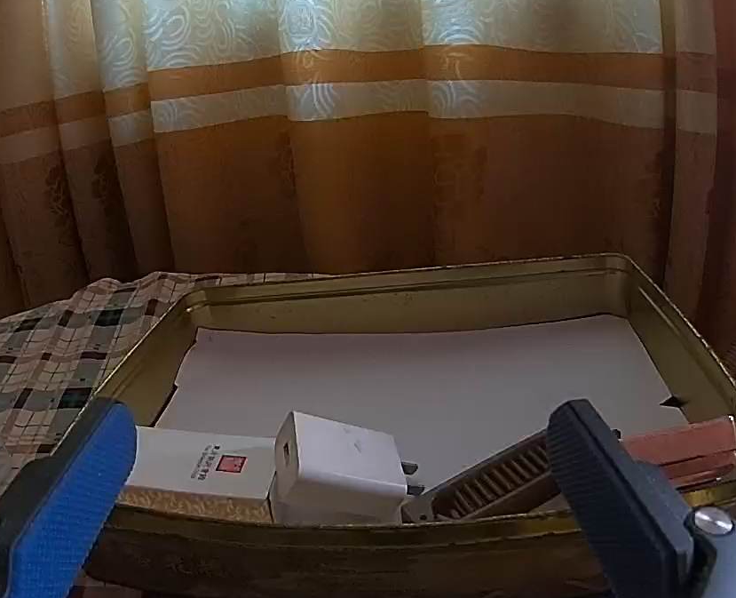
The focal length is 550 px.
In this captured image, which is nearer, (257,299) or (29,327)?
(257,299)

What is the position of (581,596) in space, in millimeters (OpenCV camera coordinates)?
(80, 112, 171)

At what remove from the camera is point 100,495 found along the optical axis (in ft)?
0.295

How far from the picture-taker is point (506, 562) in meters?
0.163

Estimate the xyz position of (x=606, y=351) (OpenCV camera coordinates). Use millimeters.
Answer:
(140, 32, 298)

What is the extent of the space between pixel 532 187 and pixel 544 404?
28.7cm

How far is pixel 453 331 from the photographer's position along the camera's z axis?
34.7 centimetres

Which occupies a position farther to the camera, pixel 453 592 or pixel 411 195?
pixel 411 195

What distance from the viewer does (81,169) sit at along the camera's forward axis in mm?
587

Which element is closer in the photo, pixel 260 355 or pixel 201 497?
pixel 201 497

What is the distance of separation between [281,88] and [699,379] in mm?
471

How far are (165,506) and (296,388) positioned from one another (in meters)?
0.125

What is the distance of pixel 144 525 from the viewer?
171 millimetres

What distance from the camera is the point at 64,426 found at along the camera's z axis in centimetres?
29.7

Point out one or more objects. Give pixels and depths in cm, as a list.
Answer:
- gold tin (387,564): 16.6 cm
- white charger (343,466): 20.8 cm
- comb (511,484): 20.6 cm
- white box (201,466): 21.5 cm

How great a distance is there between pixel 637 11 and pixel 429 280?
11.94 inches

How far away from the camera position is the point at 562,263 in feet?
1.066

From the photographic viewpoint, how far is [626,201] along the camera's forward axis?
0.457 metres
